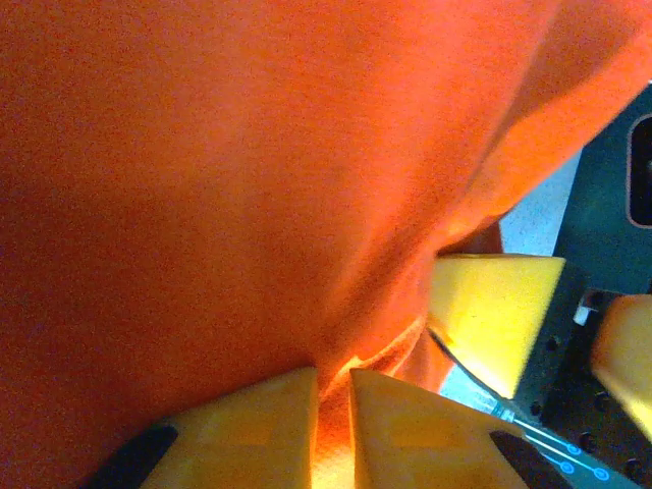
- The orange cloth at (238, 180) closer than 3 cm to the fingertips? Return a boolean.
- False
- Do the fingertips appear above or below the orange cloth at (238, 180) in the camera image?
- Below
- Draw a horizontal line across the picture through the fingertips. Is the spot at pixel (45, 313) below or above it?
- Above
